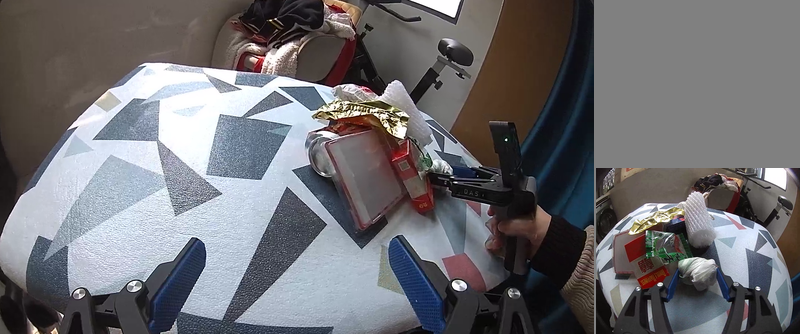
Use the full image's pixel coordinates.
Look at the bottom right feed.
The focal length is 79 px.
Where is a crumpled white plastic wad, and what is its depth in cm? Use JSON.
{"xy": [698, 270], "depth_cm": 10.4}
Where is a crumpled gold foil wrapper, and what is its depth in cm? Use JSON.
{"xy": [656, 220], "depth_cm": 12.8}
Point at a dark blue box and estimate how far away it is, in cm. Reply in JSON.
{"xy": [676, 223], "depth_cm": 18.5}
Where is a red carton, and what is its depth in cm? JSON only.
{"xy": [647, 265], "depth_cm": 10.2}
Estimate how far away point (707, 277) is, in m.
0.104
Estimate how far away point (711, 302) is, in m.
0.107
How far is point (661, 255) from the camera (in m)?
0.105
